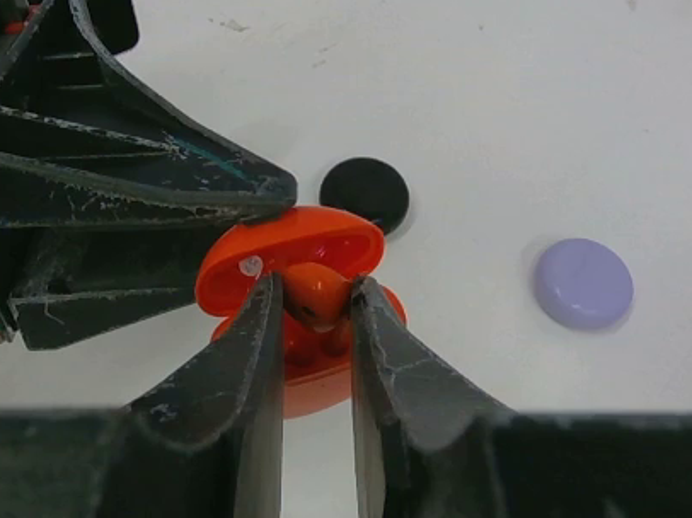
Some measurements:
Any idea how wide the lilac disc @ <580, 280> is? Answer: 4.8 centimetres.
